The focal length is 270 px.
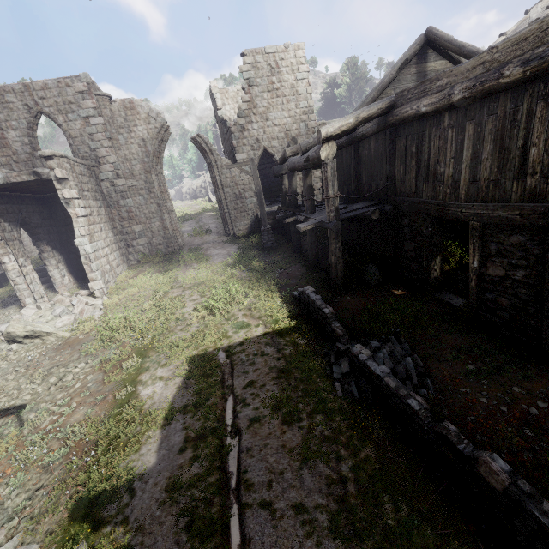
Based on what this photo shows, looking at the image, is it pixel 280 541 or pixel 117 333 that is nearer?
pixel 280 541

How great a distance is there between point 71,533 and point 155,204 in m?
16.8

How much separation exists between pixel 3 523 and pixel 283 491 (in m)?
4.50

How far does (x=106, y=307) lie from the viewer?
1192cm

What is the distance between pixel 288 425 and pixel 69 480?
12.6 feet

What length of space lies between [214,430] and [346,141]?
10.9m

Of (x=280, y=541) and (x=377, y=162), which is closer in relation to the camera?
(x=280, y=541)

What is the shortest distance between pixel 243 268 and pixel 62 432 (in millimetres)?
8073

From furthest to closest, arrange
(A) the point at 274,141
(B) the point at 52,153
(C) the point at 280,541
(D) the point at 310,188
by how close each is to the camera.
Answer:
1. (A) the point at 274,141
2. (B) the point at 52,153
3. (D) the point at 310,188
4. (C) the point at 280,541

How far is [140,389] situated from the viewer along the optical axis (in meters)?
6.51

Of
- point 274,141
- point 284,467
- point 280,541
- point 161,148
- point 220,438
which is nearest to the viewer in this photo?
point 280,541

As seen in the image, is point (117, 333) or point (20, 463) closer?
point (20, 463)

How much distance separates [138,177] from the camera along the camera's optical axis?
1717cm

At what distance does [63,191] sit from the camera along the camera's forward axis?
1184 cm

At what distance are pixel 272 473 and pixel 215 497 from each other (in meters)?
0.87

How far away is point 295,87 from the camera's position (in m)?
18.2

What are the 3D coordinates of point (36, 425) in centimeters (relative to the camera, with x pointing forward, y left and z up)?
(610, 529, -337)

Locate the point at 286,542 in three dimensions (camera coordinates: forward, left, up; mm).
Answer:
(3354, -141, -3275)

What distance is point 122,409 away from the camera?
607cm

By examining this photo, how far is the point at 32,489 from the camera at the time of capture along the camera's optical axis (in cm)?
477

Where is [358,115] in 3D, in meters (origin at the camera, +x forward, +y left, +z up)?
(7.89, -2.40, 4.57)

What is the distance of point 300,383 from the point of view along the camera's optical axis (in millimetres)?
5703

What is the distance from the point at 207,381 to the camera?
6.13 m
